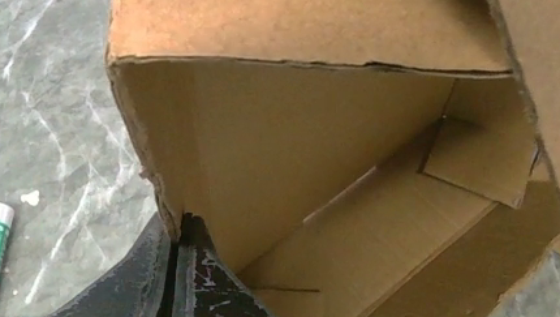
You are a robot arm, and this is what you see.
farther object (the spot at <414, 287> | the spot at <291, 47>): the spot at <414, 287>
the spot at <310, 231> depth value: 12 inches
the spot at <348, 236> depth: 12 inches
the spot at <382, 195> distance to camera: 13 inches
the spot at <414, 287> ↔ the spot at <24, 208> distance: 9 inches
the spot at <24, 208> z distance from camera: 13 inches
camera-to-spot at <429, 240> distance: 12 inches
